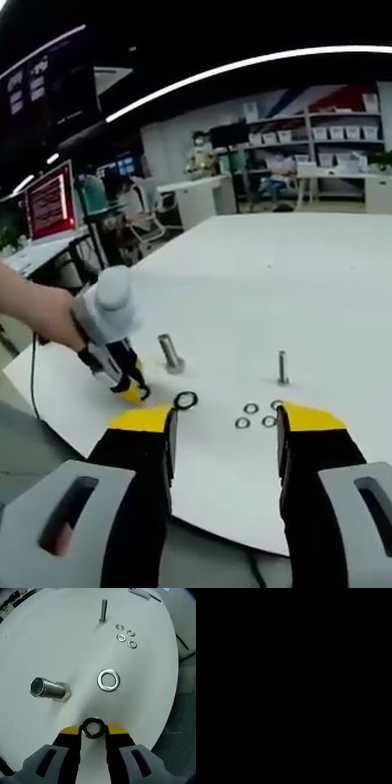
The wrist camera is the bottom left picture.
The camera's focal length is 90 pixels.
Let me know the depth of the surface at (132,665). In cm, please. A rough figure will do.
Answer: 14 centimetres
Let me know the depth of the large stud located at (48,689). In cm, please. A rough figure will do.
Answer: 7 centimetres
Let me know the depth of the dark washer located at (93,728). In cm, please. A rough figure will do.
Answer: 12 centimetres
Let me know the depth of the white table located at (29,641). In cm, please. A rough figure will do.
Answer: 14 centimetres
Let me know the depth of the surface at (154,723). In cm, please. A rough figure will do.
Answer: 12 centimetres
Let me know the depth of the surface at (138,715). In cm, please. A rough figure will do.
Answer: 13 centimetres
